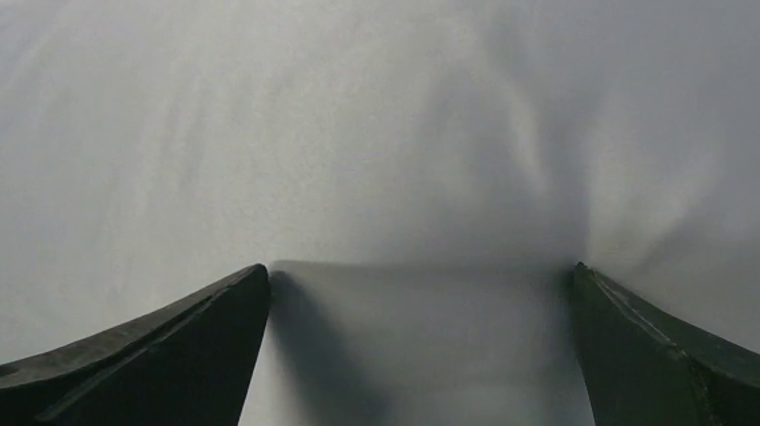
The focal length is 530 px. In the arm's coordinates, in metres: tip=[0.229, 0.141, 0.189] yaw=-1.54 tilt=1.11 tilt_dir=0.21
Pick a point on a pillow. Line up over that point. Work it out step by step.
Pillow: pixel (519, 89)
Going straight down, the gripper lands at: (417, 280)
Gap right in the image ≈ 0.030 m
Gap up in the image ≈ 0.054 m
Image right, in the arm's axes = (cos(yaw), sin(yaw)) = (cos(-1.54), sin(-1.54)) = (0.031, -1.000)
Image up, in the arm's axes = (-sin(yaw), cos(yaw)) = (1.000, 0.031)
Move = gap right × image right + gap up × image up = 0.030 × (0.031, -1.000) + 0.054 × (1.000, 0.031) = (0.055, -0.028) m
Target = tip + move = (0.229, 0.141) + (0.055, -0.028) = (0.284, 0.113) m
Length of the move = √(0.055² + (-0.028)²) = 0.062 m
Lined up to begin with (within 0.02 m)? 0.062 ≥ 0.02, so no
